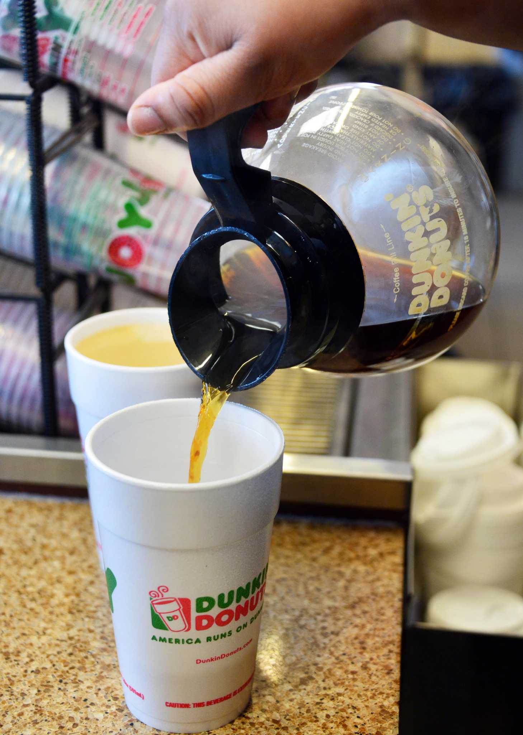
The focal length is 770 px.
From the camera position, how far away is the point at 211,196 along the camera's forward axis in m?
0.45

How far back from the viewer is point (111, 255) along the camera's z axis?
0.83 metres

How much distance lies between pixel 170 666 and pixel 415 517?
0.49 m

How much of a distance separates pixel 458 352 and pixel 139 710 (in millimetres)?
1350

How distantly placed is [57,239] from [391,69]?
175 cm

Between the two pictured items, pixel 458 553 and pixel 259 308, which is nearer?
pixel 259 308

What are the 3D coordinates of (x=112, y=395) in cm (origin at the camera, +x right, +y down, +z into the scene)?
(-12, 2, 61)

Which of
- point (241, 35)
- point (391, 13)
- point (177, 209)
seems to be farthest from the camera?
point (177, 209)

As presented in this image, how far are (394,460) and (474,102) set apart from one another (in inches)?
90.5

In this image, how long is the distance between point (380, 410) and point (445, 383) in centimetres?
35

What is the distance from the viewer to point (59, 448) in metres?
0.80

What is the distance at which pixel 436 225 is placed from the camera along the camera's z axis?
1.76 feet

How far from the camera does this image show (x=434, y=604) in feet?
2.93

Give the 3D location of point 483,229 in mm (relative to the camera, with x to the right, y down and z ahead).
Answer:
(167, -104, 582)

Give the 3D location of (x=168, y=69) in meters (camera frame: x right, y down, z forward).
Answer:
(-0.05, -0.17, 0.45)

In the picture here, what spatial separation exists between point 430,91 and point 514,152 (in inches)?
74.8

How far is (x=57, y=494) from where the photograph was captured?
2.64 ft

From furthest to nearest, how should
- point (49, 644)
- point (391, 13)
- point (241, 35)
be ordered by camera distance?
point (49, 644) > point (391, 13) > point (241, 35)

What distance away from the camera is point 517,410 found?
1.27m

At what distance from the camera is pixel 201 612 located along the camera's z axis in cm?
47

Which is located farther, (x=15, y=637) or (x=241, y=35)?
(x=15, y=637)

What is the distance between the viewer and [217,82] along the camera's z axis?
41 cm

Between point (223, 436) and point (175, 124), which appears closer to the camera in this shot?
point (175, 124)
